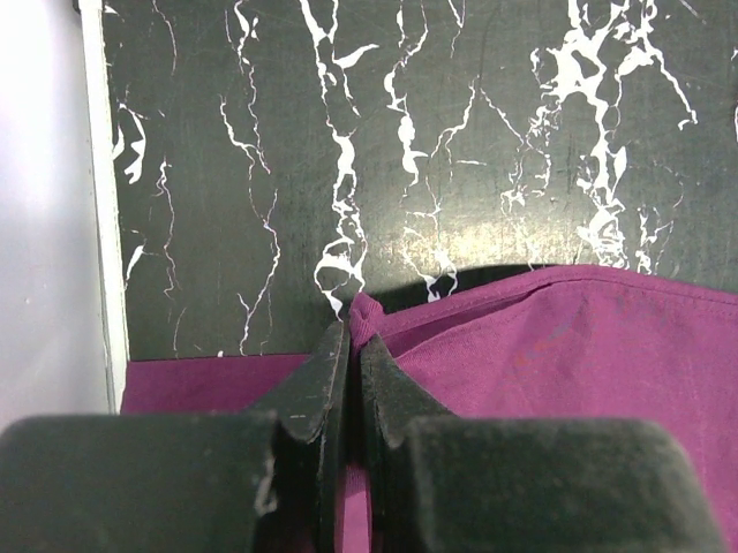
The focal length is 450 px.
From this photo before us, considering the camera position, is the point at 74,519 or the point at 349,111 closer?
the point at 74,519

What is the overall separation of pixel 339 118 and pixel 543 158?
109 mm

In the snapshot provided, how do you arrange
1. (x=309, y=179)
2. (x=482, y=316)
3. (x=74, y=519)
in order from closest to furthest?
(x=74, y=519) < (x=482, y=316) < (x=309, y=179)

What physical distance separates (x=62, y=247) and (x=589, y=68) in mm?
285

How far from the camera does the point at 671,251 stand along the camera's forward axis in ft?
0.795

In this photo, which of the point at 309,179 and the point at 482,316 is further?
the point at 309,179

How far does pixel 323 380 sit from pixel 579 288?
0.599 ft

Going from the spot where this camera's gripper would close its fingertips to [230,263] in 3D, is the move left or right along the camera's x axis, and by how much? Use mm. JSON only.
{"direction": "left", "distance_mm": 65}

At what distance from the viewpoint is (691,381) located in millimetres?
240

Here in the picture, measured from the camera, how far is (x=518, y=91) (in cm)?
23.3

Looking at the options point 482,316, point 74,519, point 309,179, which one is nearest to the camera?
point 74,519

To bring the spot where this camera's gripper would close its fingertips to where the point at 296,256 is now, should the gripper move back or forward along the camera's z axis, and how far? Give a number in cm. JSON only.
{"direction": "forward", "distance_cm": 8.5}

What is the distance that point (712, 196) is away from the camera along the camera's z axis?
0.792 feet

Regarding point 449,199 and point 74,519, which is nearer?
point 74,519

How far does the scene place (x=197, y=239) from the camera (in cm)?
23.1

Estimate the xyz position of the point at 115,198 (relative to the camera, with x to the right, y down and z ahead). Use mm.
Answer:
(-125, -41, 228)

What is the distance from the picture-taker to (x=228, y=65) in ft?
0.742

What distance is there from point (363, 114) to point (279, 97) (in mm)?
44

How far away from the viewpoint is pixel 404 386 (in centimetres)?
9.3

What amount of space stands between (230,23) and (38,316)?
0.559 ft

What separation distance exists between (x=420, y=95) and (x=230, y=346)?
0.163 metres

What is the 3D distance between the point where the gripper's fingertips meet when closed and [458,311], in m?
0.072

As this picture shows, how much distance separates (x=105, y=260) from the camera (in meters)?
0.231

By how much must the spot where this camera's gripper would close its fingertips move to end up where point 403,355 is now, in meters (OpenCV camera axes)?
(0.020, 0.014, 0.046)

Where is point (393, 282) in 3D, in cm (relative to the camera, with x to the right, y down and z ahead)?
(1.7, 0.2, 23.7)

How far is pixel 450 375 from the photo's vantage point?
0.699ft

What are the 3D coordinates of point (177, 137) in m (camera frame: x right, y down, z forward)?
(-0.093, -0.072, 0.228)
